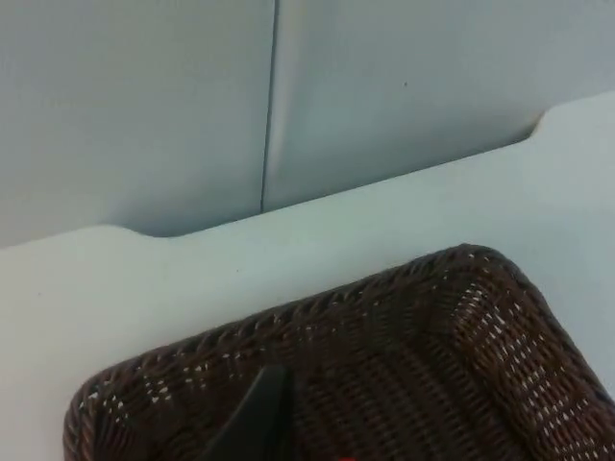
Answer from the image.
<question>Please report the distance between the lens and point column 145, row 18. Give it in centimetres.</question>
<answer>It's roughly 31.7 centimetres from the lens.</answer>
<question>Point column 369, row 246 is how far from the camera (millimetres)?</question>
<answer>Around 463 millimetres.</answer>
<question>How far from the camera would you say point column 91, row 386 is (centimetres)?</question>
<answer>Looks like 31.6 centimetres.</answer>
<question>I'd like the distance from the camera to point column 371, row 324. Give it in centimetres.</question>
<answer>Point column 371, row 324 sits about 38.3 centimetres away.</answer>
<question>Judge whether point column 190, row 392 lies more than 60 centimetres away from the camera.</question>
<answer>no</answer>
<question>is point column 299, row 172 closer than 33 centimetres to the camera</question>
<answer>no</answer>
